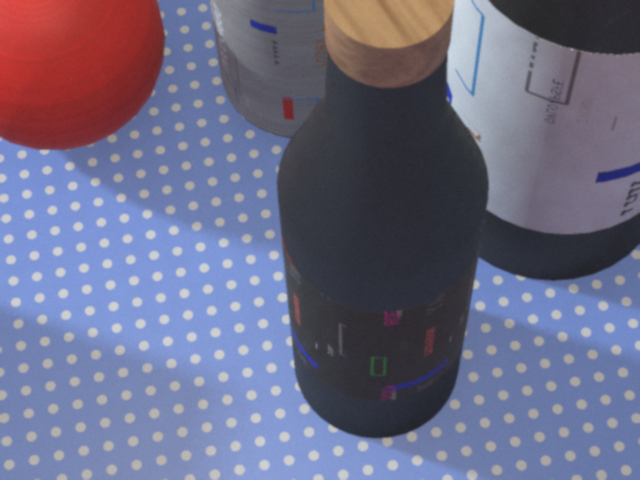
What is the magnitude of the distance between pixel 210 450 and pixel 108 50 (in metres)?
0.146

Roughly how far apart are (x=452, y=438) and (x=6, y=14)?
0.710 feet

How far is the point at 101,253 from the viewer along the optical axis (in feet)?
1.900

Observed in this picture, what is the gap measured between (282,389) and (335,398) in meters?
0.040

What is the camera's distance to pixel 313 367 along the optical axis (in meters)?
0.508

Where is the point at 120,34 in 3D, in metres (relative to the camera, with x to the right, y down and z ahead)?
(-0.071, -0.073, 0.546)

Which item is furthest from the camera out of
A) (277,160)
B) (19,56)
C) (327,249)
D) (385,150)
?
(277,160)

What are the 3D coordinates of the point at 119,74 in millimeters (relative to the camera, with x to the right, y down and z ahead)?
(-72, -59, 549)

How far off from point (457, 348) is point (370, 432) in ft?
0.176

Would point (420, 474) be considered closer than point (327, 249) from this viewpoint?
No

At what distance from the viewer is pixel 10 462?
0.544m

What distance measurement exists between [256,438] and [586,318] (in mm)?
129

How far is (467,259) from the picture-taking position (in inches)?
17.25

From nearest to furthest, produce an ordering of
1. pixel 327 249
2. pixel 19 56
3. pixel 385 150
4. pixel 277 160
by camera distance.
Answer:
pixel 385 150, pixel 327 249, pixel 19 56, pixel 277 160

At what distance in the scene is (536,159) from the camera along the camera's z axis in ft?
1.613

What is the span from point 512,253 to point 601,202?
5.2 centimetres

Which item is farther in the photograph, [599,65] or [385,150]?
[599,65]

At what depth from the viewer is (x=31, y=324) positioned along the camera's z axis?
0.567m

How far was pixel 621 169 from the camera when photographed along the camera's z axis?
0.495 m

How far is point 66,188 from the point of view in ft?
1.940

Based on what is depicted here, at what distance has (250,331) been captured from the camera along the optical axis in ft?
1.851

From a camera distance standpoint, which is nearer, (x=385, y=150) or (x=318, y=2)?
(x=385, y=150)

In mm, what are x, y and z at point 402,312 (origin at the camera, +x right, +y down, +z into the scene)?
(24, 21, 443)
